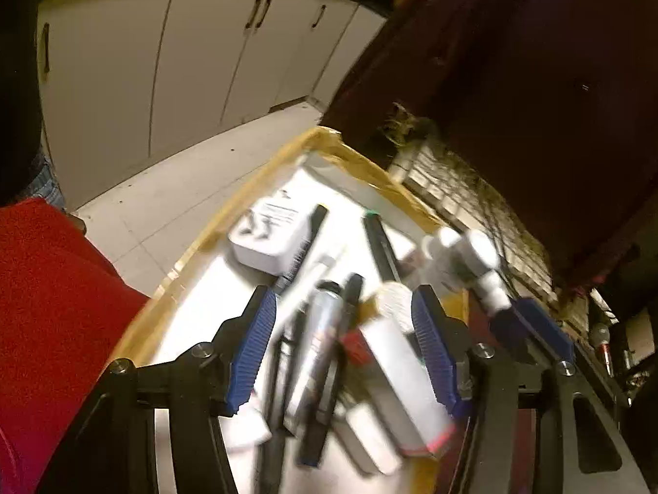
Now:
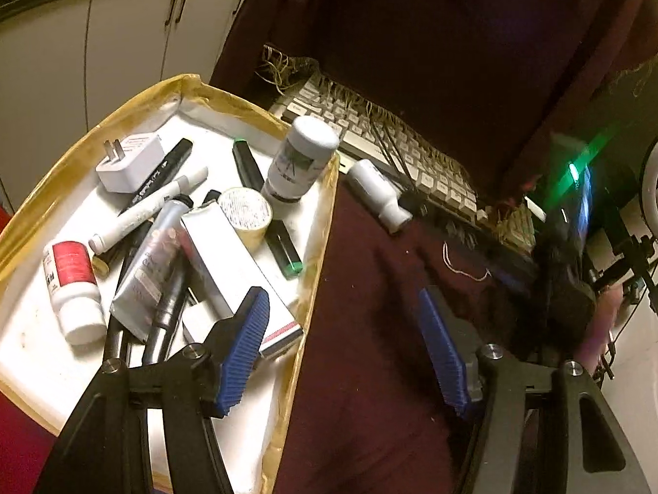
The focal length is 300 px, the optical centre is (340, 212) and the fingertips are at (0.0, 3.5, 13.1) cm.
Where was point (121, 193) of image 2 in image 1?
[261, 271]
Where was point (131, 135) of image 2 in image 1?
[266, 197]
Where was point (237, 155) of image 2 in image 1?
[370, 229]
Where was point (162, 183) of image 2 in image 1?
[304, 262]
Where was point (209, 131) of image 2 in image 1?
[337, 194]
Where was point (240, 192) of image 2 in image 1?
[395, 289]
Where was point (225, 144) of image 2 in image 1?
[355, 211]
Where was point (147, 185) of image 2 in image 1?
[292, 266]
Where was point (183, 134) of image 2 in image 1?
[316, 197]
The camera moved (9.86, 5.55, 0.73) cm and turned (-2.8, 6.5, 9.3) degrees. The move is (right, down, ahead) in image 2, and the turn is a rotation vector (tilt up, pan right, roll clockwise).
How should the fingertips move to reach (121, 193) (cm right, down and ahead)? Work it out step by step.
Same point in image 1: (261, 271)
Lens distortion: too large to triangulate
Estimated depth ≈ 19.4 cm
Right of the camera ≈ -17.6 cm
Down from the camera ≈ -1.5 cm
Offset = (right, down, depth) - fingertips = (-17.6, -1.5, 19.4) - (0.0, 3.5, 13.1) = (-17.6, -5.0, 6.3) cm
If I closed now, would that point be between the fingertips? no
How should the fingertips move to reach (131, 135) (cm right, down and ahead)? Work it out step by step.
Same point in image 1: (266, 197)
Lens distortion: too large to triangulate
Estimated depth ≈ 20.5 cm
Right of the camera ≈ -17.9 cm
Down from the camera ≈ -6.6 cm
Offset = (right, down, depth) - fingertips = (-17.9, -6.6, 20.5) - (0.0, 3.5, 13.1) = (-17.9, -10.1, 7.4) cm
If I closed now, would that point be between the fingertips? no
